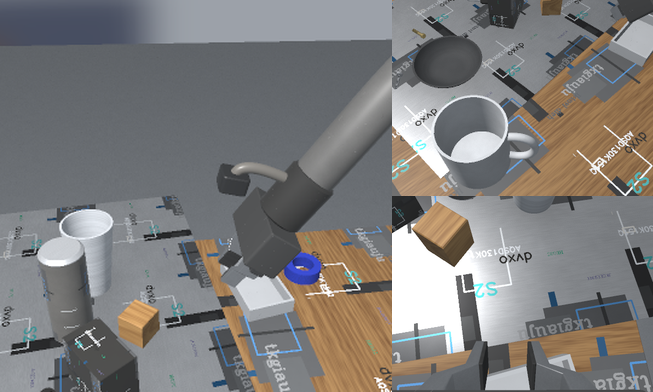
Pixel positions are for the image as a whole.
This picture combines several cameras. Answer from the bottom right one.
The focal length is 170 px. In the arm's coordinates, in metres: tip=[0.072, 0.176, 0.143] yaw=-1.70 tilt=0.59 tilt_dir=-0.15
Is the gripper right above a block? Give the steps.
Block: at (444, 233)
Where the gripper would land: (507, 353)
Error right in the picture ≈ -0.057 m
Error up in the picture ≈ 0.107 m
Picture right, in the arm's axes = (cos(yaw), sin(yaw)) = (cos(-1.70), sin(-1.70)) = (-0.129, -0.992)
Picture up, in the arm's axes = (-sin(yaw), cos(yaw)) = (0.992, -0.129)
Move = error right × picture right + error up × picture up = -0.057 × (-0.129, -0.992) + 0.107 × (0.992, -0.129) = (0.113, 0.043) m
Goal = tip + move = (0.072, 0.176) + (0.113, 0.043) = (0.185, 0.219) m
Length of the move = √(0.113² + 0.043²) = 0.121 m
Lined up (within 0.02 m)? 0.121 ≥ 0.02, so no
